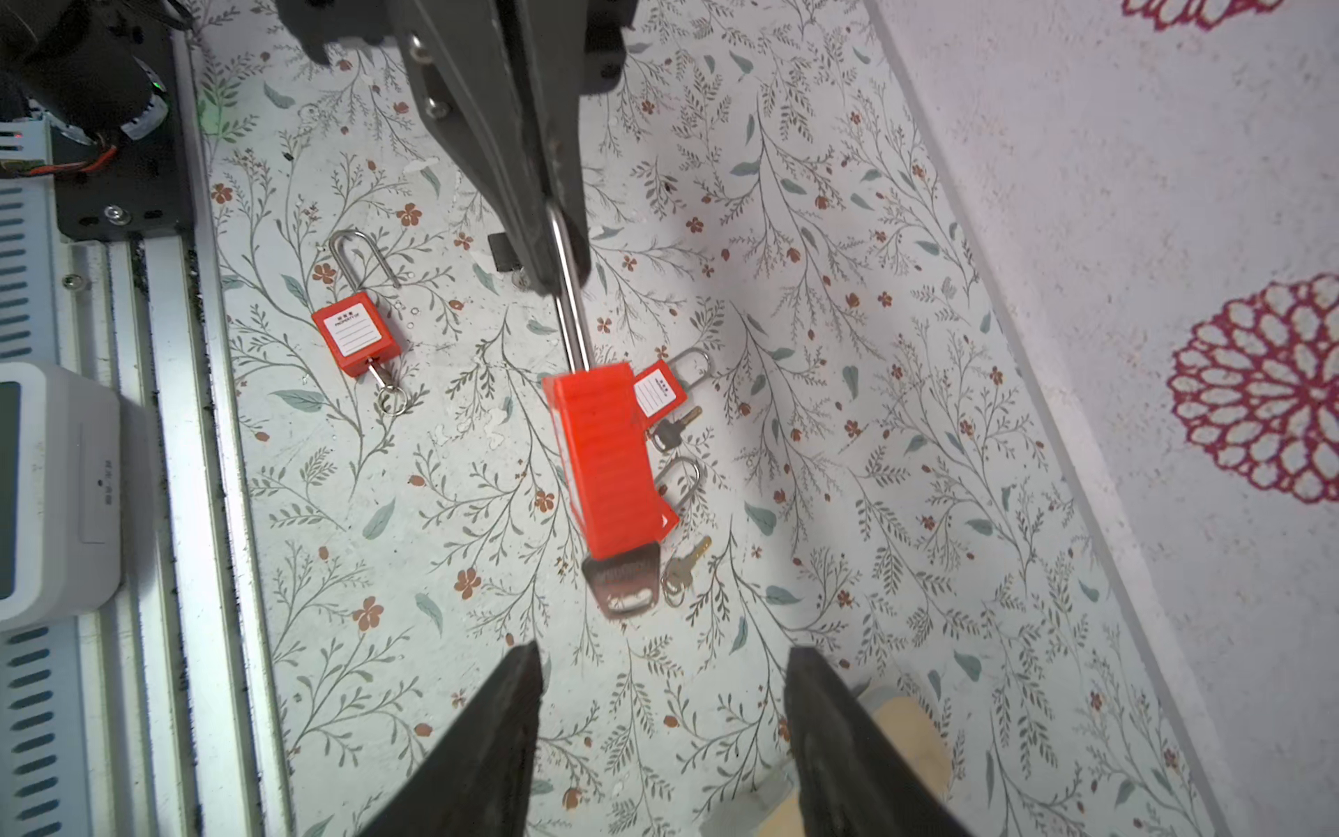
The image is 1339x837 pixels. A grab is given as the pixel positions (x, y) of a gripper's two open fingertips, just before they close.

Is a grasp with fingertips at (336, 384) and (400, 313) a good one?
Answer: Yes

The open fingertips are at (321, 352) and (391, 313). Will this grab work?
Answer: Yes

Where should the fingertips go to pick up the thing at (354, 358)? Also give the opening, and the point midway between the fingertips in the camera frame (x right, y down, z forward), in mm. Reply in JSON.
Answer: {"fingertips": [[326, 372], [409, 332]], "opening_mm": 61, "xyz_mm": [-220, -37, 350]}

